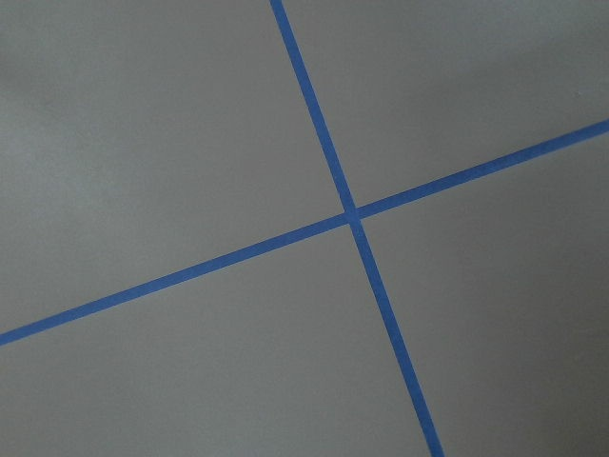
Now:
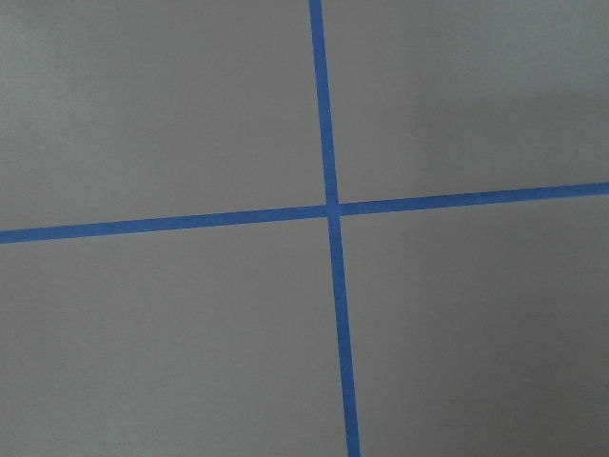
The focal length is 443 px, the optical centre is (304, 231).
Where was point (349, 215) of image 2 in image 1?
[369, 216]
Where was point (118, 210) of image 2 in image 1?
[162, 266]
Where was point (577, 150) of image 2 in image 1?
[576, 94]
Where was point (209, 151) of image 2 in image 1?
[228, 193]
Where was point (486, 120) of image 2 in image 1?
[477, 91]
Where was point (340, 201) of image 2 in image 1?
[357, 205]
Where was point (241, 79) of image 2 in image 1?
[239, 121]
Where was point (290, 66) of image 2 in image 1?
[279, 96]
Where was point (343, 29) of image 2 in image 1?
[318, 49]
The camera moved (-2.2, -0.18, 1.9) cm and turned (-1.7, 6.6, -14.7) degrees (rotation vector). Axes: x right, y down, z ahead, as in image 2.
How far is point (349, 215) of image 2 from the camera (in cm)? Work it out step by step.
Match in image 1: (369, 216)
Lens distortion: small
Without the rotation = (369, 216) rotated by (1.7, -6.6, 14.7) degrees = (321, 214)
Disparity in x = 321 − 349 = -28 px
Pixels from centre = 321 − 304 = 17 px
Depth = (focal length × move right − pixels from centre × move ahead) / disparity = (443 × (-2.2) − 17 × 1.9) / (-28) = (-974.6 − 32.3) / (-28) = -1006.9 / (-28) = 36.0 cm
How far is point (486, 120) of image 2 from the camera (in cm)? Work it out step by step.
Match in image 1: (477, 91)
Lens distortion: small
Without the rotation = (477, 91) rotated by (1.7, -6.6, 14.7) degrees = (452, 123)
Disparity in x = 452 − 486 = -34 px
Pixels from centre = 452 − 304 = 148 px
Depth = (focal length × move right − pixels from centre × move ahead) / disparity = (443 × (-2.2) − 148 × 1.9) / (-34) = (-974.6 − 281.2) / (-34) = -1255.8 / (-34) = 36.9 cm
